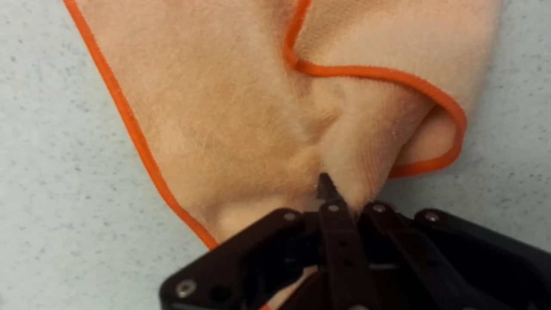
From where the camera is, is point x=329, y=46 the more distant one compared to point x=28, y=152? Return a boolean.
False

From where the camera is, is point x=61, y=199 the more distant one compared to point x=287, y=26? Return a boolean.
True

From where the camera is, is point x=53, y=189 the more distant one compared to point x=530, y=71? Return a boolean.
True

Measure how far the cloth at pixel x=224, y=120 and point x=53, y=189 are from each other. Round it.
0.11 m

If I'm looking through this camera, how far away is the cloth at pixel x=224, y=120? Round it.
0.16 m

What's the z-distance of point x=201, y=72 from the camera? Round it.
0.16 m

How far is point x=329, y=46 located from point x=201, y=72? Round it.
0.06 m

